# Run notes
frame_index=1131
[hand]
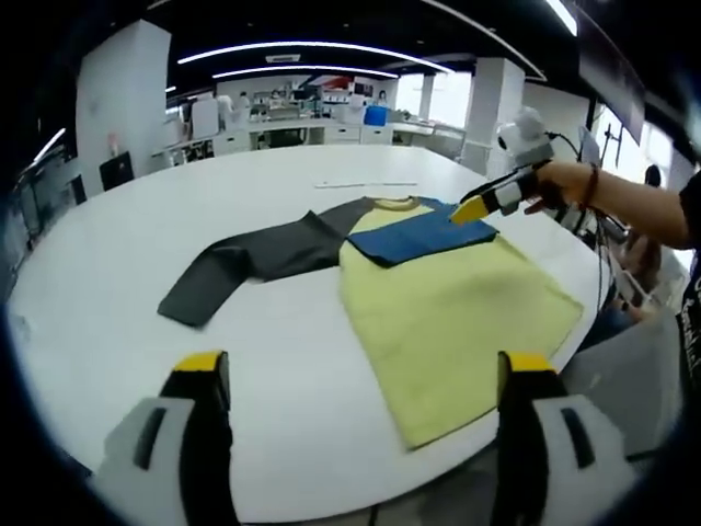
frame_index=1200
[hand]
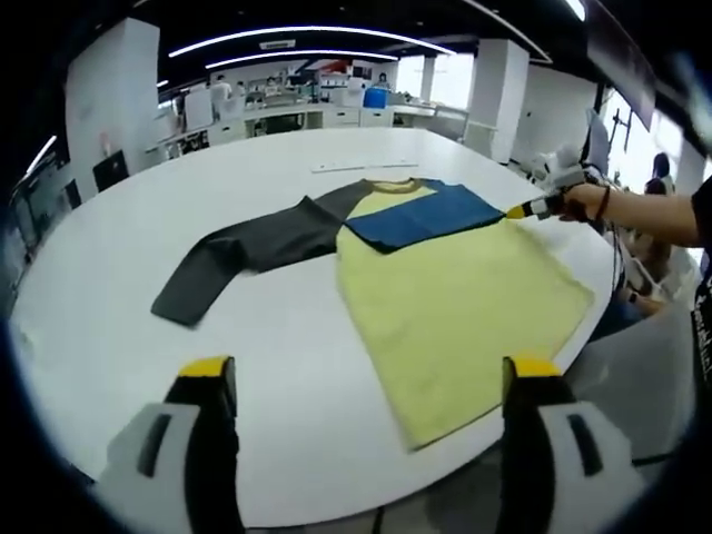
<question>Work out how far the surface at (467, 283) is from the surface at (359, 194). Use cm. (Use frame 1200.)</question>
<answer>26.0 cm</answer>
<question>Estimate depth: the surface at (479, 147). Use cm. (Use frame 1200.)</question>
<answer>357.9 cm</answer>
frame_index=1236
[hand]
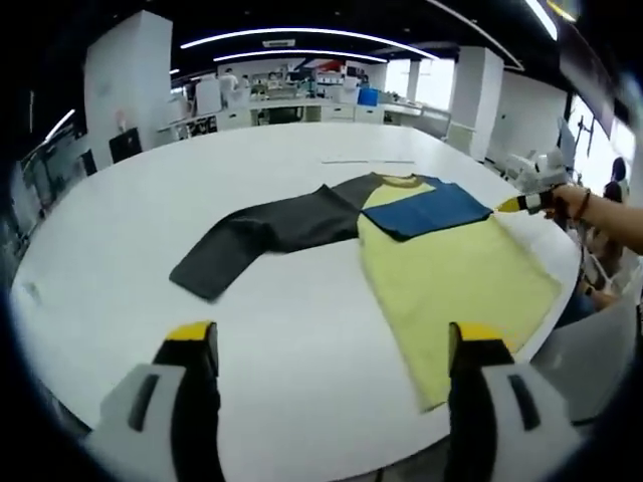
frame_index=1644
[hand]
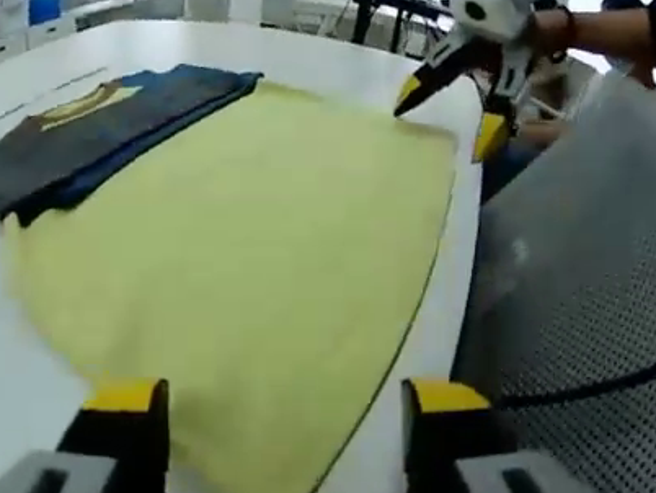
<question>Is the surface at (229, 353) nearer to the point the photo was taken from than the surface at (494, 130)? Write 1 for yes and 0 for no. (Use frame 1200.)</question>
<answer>1</answer>
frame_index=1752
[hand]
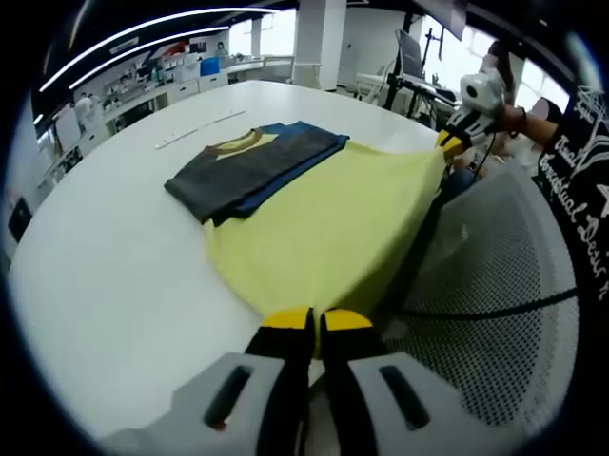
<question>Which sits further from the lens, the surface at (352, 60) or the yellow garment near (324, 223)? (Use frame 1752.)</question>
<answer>the surface at (352, 60)</answer>
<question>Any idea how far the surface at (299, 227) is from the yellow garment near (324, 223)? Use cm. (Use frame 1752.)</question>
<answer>2.6 cm</answer>
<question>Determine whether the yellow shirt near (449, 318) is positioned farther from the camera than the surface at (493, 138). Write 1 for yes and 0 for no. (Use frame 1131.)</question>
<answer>0</answer>
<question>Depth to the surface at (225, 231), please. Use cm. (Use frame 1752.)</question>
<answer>23.1 cm</answer>
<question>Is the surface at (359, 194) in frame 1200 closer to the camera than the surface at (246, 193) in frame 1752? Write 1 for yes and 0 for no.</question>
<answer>0</answer>
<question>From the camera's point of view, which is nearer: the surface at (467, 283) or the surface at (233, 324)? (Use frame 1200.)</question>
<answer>the surface at (233, 324)</answer>
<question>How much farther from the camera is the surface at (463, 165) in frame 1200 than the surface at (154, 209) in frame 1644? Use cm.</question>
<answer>47.3 cm</answer>
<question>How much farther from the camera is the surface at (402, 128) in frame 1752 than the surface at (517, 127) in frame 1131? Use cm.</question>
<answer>31.1 cm</answer>
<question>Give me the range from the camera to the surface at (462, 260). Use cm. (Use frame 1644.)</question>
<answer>22.1 cm</answer>
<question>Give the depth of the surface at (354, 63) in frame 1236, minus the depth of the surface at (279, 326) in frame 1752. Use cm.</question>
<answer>508.8 cm</answer>
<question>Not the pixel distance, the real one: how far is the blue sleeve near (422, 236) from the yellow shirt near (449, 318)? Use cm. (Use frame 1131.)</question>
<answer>17.6 cm</answer>
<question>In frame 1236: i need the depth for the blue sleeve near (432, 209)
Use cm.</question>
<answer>37.6 cm</answer>
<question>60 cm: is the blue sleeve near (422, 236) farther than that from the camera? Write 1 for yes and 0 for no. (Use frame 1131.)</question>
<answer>0</answer>
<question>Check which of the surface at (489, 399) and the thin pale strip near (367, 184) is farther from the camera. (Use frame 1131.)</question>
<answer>the thin pale strip near (367, 184)</answer>
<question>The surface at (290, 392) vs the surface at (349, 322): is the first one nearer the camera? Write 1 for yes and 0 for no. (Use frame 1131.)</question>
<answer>1</answer>
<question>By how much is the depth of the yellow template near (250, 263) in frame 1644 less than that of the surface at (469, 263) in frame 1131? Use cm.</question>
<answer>15.8 cm</answer>
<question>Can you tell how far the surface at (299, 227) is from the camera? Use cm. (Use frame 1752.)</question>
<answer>21.0 cm</answer>
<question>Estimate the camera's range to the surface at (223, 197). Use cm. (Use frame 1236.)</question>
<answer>38.0 cm</answer>
